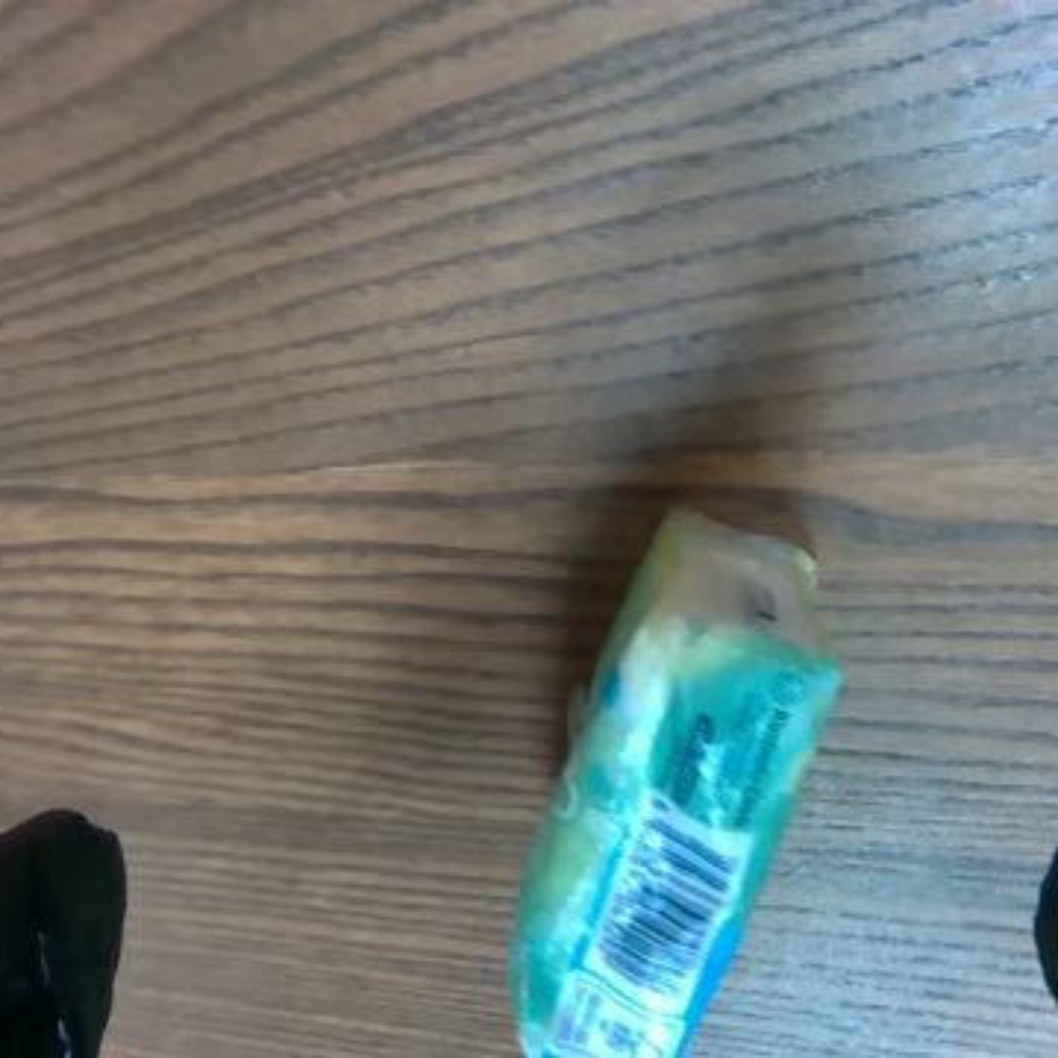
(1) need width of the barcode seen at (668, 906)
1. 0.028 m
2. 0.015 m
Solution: 2
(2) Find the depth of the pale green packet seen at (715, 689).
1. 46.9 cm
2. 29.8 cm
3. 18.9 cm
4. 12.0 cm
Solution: 4
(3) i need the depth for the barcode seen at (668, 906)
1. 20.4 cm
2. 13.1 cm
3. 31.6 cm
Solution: 2
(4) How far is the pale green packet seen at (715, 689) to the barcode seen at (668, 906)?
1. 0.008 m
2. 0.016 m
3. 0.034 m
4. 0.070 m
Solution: 3
